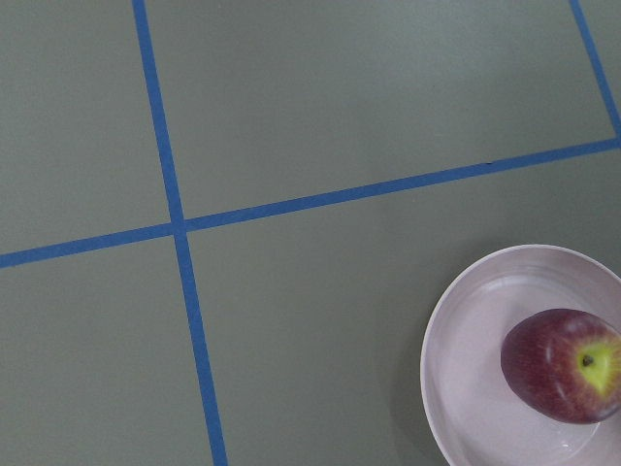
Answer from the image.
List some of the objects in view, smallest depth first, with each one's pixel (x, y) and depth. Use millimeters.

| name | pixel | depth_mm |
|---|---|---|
| red apple | [565, 364] | 290 |
| pink bowl | [473, 415] | 342 |

